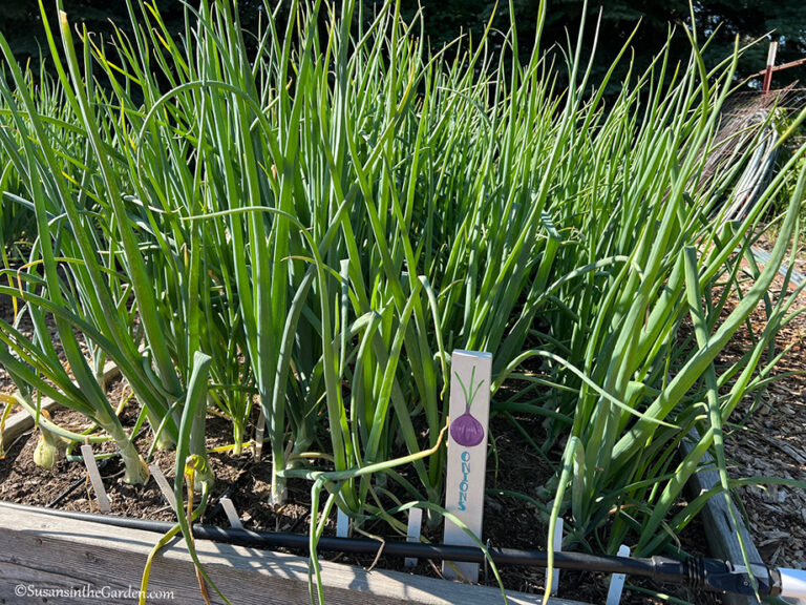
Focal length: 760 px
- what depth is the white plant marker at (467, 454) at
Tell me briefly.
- Estimated at 0.846 m.
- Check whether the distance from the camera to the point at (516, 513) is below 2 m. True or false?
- True.
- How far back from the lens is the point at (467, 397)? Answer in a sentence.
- I'd say 0.814 m.
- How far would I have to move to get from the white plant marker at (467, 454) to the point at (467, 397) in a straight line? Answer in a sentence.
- The distance is about 0.074 m.
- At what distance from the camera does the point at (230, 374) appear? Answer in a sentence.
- Its depth is about 1.089 m.
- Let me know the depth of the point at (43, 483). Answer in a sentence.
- The camera is 1.113 m from the point at (43, 483).
